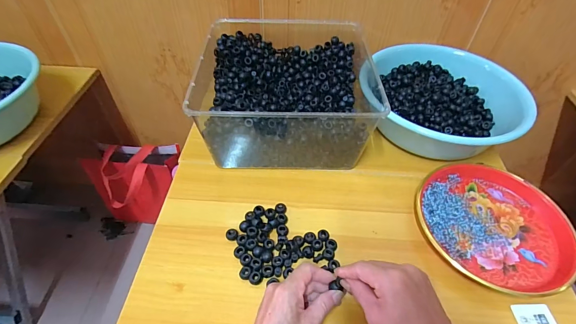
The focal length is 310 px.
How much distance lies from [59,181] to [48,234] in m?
0.16

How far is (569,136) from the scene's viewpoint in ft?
2.76

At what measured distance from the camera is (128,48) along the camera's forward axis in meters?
0.69

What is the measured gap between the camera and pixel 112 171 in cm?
78.9

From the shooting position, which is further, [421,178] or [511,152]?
[511,152]

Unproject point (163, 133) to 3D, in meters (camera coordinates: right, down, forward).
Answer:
(-0.358, -0.083, 0.906)

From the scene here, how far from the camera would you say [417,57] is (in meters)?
0.65

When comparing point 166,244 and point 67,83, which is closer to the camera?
point 166,244

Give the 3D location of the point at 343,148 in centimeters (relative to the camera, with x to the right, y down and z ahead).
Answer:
(9.0, -2.1, 51.0)

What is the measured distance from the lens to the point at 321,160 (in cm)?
53.8

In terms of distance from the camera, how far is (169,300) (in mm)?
409

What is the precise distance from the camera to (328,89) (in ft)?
1.95

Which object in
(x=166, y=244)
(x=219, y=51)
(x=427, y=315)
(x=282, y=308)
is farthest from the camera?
(x=219, y=51)

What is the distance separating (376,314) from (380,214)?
0.649 ft

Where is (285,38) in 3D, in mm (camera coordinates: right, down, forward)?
(-5, -257, 653)

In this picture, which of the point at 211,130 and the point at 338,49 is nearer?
the point at 211,130

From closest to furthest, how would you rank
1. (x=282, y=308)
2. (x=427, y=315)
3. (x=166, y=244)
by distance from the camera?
(x=427, y=315)
(x=282, y=308)
(x=166, y=244)

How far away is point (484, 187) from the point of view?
0.53 m

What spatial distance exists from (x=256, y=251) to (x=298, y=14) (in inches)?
17.79

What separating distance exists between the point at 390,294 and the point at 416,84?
0.44 m

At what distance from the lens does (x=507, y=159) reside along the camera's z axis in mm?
900

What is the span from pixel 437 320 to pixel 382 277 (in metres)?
0.06

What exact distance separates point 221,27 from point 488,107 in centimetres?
53.6
